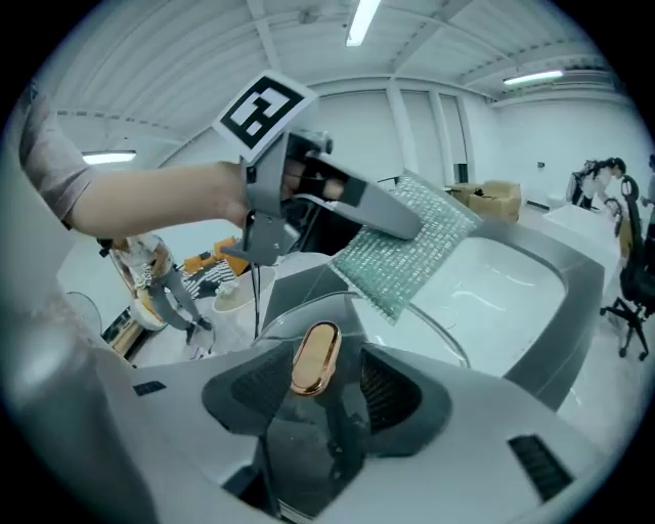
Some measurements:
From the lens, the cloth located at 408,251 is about 5.3 inches away.
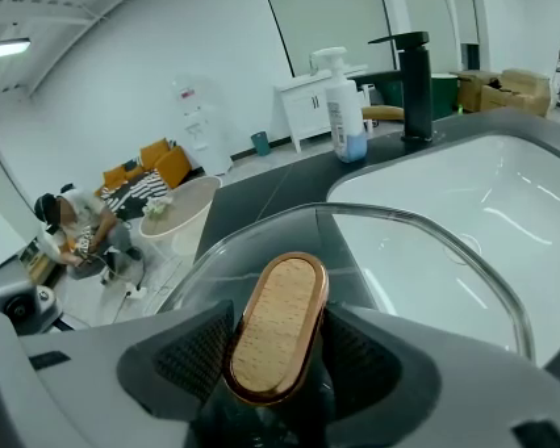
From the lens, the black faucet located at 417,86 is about 9.0 inches away.
